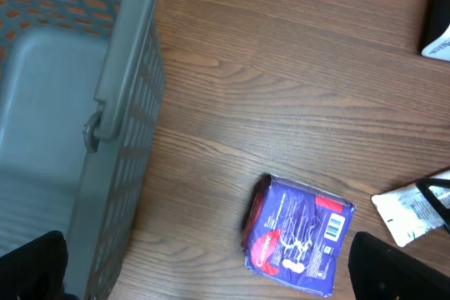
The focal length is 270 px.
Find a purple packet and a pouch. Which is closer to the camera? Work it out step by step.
Purple packet: pixel (298, 235), depth ≈ 34.5 cm
Pouch: pixel (407, 212), depth ≈ 38.9 cm
Comparison: 34.5 < 38.9
Closer to the camera: purple packet
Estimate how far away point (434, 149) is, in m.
0.401
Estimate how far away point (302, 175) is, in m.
0.406
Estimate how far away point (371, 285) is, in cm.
7.9
